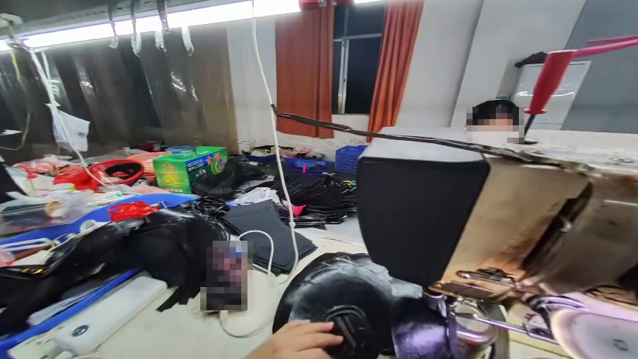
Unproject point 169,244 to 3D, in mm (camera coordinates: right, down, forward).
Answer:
(-317, 183, 519)

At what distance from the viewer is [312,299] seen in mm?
443

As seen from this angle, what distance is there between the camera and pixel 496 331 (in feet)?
0.905

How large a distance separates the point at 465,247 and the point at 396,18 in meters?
3.429

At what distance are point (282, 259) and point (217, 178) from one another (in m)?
0.857

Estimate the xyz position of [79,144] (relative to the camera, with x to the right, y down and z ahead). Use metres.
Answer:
(-1.196, -0.238, 1.161)

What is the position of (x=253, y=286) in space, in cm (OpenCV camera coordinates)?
(-14.0, 29.8, 53.2)

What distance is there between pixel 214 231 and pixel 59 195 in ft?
2.031

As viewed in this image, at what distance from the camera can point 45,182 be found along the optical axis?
39.54 inches

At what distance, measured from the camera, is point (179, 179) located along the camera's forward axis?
3.830 ft

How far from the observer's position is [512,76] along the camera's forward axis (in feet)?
8.726

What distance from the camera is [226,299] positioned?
0.484m

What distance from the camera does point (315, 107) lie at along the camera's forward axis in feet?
10.759

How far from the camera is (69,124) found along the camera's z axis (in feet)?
3.635

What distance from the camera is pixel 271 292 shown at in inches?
20.18
